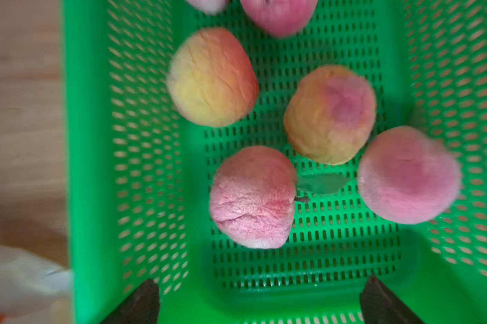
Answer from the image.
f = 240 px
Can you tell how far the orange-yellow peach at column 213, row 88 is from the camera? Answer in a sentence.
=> I'd estimate 16.1 centimeters.
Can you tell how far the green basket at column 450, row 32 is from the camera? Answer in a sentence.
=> I'd estimate 17.4 centimeters.
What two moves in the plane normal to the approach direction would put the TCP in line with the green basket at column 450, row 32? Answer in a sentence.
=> Slide 13.8 centimeters to the right and 8.7 centimeters up.
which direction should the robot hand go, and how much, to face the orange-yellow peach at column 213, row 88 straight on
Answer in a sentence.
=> Jog 3.4 centimeters to the left and 5.5 centimeters up.
